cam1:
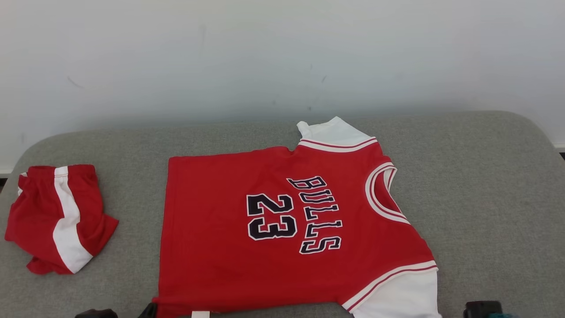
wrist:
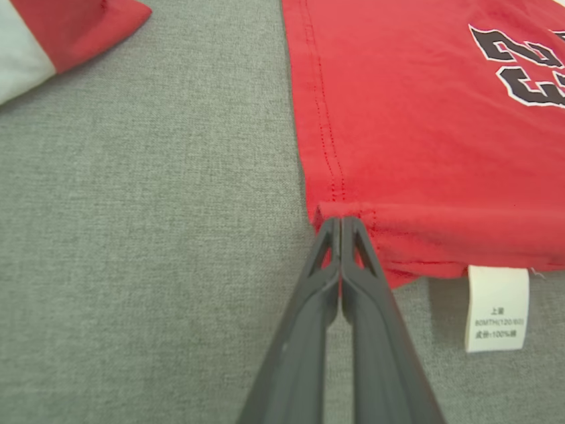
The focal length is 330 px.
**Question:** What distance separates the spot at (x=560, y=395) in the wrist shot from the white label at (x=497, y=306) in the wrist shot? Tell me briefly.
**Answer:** It's about 58 millimeters.

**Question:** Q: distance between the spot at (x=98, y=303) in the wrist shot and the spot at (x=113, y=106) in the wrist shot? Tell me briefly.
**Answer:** Looks like 87 millimeters.

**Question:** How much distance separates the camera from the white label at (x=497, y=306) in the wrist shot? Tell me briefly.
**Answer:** The white label at (x=497, y=306) in the wrist shot sits about 115 millimeters away.

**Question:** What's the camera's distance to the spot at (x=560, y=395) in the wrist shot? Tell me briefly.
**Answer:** It's roughly 123 millimeters from the lens.

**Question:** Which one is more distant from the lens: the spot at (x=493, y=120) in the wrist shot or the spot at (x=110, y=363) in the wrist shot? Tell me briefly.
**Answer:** The spot at (x=493, y=120) in the wrist shot, I'd say.

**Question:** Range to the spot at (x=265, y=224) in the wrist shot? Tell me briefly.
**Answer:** I'd estimate 137 millimeters.

